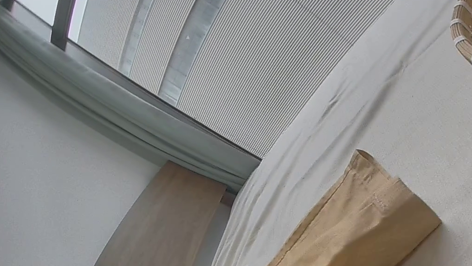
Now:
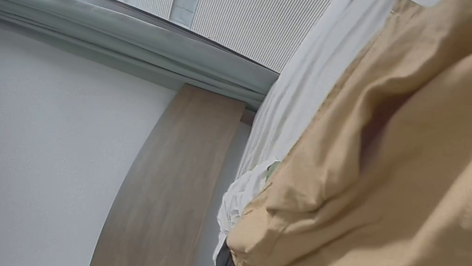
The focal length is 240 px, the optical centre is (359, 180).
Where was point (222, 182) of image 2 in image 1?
out of view
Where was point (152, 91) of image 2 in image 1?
[136, 164]
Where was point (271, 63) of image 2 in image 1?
[253, 146]
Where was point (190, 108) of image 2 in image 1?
[172, 186]
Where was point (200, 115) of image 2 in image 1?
[180, 194]
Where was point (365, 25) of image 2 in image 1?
[330, 159]
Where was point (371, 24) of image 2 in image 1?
[335, 161]
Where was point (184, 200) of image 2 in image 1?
out of view
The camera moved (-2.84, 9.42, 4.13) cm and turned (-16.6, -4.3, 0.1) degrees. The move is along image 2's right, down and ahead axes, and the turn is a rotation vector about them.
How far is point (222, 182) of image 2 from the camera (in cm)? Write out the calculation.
Match in image 1: out of view, so can't triangulate
Depth ~ 105.4 cm
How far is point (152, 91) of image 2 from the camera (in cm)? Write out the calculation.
Match in image 1: (136, 164)
Lens distortion: too large to triangulate
Depth ~ 104.0 cm
